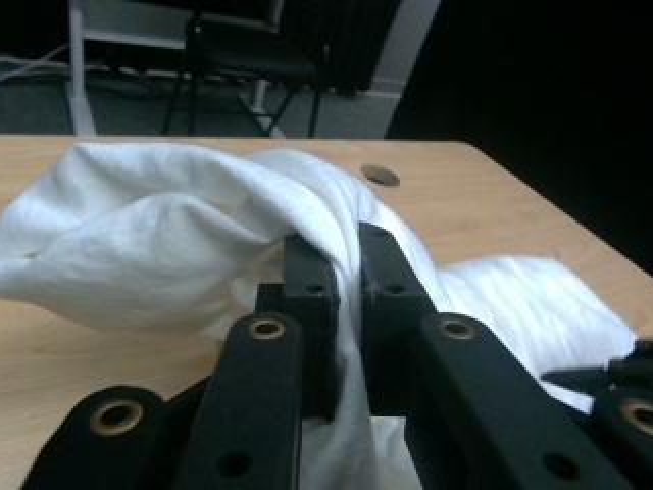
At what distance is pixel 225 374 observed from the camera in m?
0.061

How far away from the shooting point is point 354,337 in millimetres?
87

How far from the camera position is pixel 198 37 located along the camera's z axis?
4.226ft

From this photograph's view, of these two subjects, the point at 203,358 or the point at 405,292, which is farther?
the point at 203,358

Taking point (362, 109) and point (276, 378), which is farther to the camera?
point (362, 109)

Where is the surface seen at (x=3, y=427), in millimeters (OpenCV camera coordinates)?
(-156, 88, 200)

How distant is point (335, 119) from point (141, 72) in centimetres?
97.2

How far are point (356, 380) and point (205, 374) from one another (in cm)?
19.8

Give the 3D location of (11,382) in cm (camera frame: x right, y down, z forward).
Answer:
(-16.4, 7.2, 21.7)

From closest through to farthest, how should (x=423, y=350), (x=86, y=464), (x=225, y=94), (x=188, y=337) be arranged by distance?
(x=86, y=464) < (x=423, y=350) < (x=188, y=337) < (x=225, y=94)

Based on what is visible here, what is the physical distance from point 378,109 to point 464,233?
228.6 cm

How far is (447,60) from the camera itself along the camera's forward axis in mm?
1326

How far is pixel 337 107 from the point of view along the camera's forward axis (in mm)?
2454

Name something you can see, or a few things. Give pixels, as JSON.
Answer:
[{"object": "white cloth", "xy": [168, 235]}]

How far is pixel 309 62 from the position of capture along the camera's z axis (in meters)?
1.417

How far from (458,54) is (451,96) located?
0.117m

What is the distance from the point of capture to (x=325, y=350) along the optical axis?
0.264 ft

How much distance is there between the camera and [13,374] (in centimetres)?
22.0
